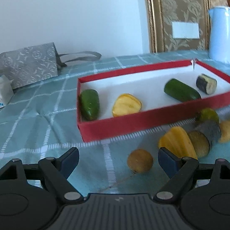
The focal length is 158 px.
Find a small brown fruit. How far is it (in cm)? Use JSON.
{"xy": [140, 160], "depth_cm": 15.4}
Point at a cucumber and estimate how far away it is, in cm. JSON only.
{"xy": [181, 90], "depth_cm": 26.5}
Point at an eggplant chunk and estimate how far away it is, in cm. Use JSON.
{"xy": [206, 84], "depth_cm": 27.5}
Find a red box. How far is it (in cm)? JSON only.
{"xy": [141, 122], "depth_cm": 21.4}
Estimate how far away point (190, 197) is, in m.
0.05
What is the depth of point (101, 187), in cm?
14.8
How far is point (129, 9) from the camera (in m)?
0.69
